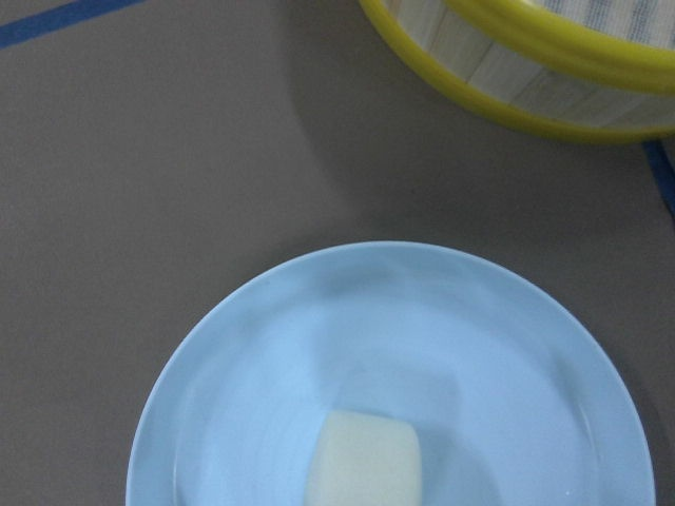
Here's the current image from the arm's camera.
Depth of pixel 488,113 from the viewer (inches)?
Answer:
7.6 inches
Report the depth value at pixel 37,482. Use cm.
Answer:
19.5 centimeters
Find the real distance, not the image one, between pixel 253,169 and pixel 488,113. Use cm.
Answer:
9.6 centimeters
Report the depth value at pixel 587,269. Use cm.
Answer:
19.7 centimeters
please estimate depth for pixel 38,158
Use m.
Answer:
0.201 meters
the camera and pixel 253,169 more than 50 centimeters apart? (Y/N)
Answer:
N
